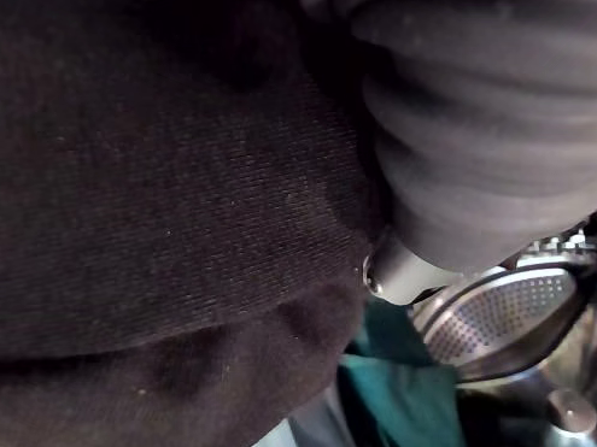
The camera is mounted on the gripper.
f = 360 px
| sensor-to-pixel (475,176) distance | 2.3 inches |
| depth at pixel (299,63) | 2.7 inches |
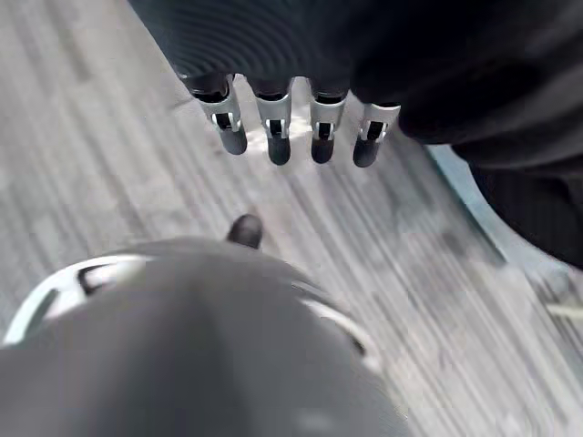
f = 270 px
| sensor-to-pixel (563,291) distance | 26.1 inches |
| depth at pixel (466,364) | 23.5 inches |
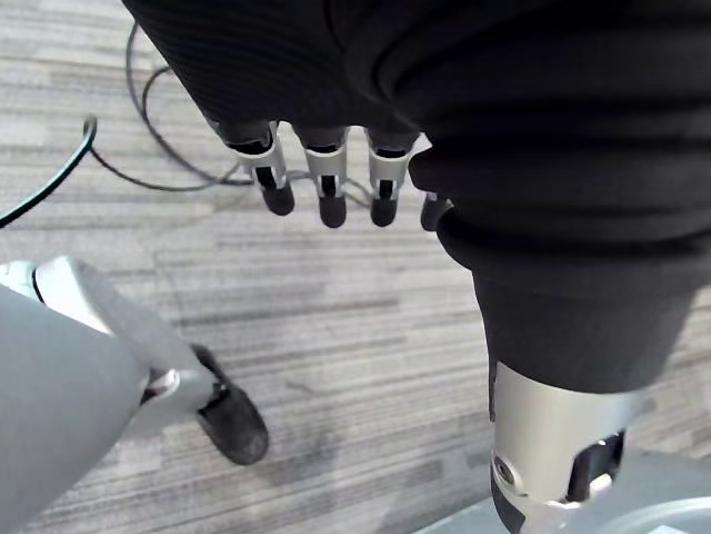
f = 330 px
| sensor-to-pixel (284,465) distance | 19.3 inches |
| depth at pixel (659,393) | 29.6 inches |
